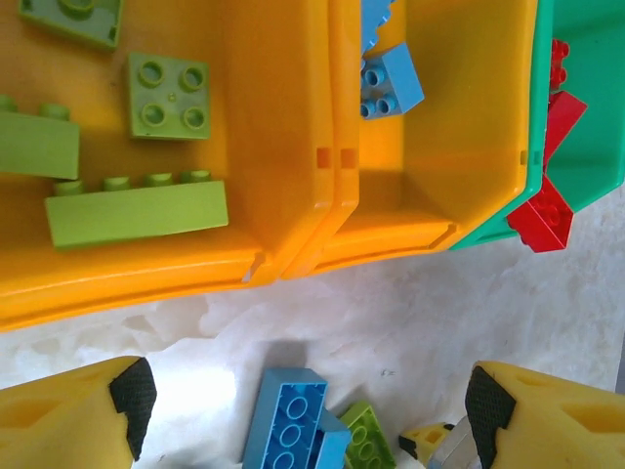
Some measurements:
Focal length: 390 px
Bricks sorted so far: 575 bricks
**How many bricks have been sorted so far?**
So far, 575 bricks have been sorted.

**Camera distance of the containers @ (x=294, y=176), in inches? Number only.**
5.5

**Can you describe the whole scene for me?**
Two orange bins and a green one stand side by side on a pale, mottled surface, holding lime-green, blue and red toy bricks respectively. Below them, some loose bricks, including blue and green ones, lie on the surface. Two yellow gripper fingers with dark pads reach in from the left and right edges.

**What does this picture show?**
It shows toy building bricks sorted by colour into open bins, with a few more bricks lying loose on a pale surface between the gripper's fingers.

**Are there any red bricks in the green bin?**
Yes, there are.

